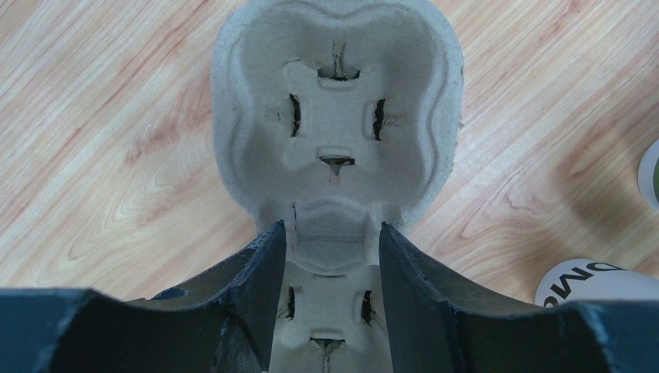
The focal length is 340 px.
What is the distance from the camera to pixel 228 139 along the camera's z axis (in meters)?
0.14

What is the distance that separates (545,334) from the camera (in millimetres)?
39

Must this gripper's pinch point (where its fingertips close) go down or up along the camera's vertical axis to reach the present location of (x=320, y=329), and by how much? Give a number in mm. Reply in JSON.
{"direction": "down", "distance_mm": 66}

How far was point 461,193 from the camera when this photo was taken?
9.12 inches

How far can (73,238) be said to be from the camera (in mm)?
238

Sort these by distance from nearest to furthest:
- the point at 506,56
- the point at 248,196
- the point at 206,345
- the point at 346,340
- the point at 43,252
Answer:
the point at 206,345 < the point at 248,196 < the point at 346,340 < the point at 506,56 < the point at 43,252

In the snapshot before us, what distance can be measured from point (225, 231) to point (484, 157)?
18.6cm

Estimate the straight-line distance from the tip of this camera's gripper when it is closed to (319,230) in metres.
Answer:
0.006

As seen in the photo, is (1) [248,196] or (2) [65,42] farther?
(2) [65,42]

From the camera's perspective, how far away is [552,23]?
216 mm

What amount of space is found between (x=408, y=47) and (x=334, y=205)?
0.07 metres

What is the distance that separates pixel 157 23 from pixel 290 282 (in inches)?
7.36

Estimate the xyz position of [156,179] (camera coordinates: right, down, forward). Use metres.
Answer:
(-0.124, -0.007, 0.232)

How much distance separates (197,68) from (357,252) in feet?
0.54

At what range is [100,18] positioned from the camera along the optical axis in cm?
21.7

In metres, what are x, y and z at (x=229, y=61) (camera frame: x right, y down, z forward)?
(-0.042, -0.051, 0.132)

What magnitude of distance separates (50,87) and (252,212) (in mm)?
189

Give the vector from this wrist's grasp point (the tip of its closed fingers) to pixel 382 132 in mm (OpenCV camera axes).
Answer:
(25, -46, 20)

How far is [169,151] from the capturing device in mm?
229

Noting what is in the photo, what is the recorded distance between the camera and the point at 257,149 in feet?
0.49

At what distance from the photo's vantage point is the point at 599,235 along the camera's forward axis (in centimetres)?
23.5

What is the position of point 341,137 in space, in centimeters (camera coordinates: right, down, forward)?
(0.3, -2.7, 17.3)

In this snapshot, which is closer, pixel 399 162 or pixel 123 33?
pixel 399 162

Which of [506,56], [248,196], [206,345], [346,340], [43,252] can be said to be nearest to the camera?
[206,345]

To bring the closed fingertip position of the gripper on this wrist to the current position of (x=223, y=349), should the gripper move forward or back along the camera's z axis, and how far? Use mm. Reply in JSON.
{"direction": "back", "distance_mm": 86}
